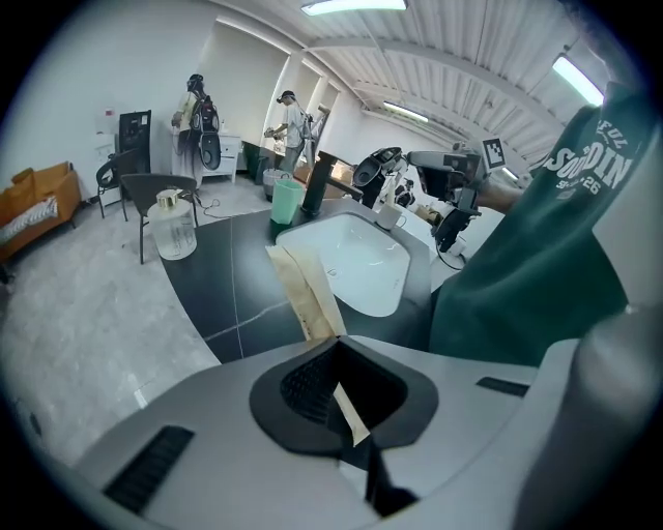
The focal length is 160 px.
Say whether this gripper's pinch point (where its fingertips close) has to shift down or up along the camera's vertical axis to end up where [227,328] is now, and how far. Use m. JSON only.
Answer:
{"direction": "down", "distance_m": 0.027}

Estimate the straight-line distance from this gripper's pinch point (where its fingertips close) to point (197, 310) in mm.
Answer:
178

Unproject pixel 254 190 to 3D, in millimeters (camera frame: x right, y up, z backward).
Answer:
(-1209, 1086, -2168)

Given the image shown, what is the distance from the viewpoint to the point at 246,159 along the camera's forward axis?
2226 mm

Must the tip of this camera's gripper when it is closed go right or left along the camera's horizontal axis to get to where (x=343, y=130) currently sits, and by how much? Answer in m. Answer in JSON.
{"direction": "right", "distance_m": 0.323}

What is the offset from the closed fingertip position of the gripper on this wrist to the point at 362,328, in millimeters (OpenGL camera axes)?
(40, -57, -130)

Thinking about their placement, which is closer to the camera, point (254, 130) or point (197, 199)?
point (197, 199)

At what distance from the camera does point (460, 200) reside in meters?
0.24

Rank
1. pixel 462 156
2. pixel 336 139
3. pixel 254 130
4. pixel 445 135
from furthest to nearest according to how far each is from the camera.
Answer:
pixel 336 139 → pixel 445 135 → pixel 254 130 → pixel 462 156

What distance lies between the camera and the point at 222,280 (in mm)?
199

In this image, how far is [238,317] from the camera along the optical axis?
17.4 centimetres

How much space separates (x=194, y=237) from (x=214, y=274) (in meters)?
0.07

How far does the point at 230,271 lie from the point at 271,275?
65 mm

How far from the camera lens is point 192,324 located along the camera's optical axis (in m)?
0.14

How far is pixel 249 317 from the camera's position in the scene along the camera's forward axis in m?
0.18

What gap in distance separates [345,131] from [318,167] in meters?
5.19

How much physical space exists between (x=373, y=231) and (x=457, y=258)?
17.311 ft

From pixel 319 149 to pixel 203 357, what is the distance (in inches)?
198.33

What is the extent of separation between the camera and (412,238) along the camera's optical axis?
68.4 cm

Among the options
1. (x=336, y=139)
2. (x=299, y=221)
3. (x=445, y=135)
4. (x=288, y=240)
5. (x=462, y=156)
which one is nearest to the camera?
(x=462, y=156)

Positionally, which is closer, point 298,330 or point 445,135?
point 298,330

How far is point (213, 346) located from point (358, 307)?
229mm

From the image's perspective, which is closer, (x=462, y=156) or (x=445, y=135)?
(x=462, y=156)

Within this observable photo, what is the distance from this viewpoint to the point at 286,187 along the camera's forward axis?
0.30m

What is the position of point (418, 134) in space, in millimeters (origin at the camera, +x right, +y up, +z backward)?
(2533, 3763, -3535)

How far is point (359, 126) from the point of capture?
4.24 metres

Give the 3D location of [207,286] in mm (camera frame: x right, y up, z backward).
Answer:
(-171, -35, -180)
